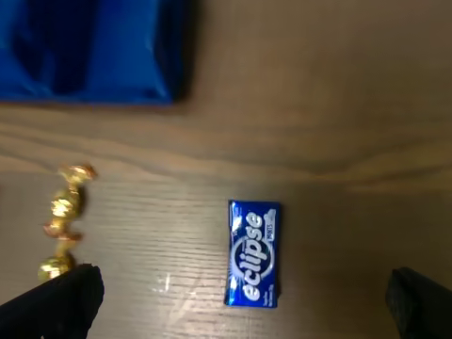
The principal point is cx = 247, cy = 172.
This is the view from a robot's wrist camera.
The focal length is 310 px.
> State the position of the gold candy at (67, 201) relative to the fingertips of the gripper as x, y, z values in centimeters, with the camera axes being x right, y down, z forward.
-14.3, -0.7, 14.5
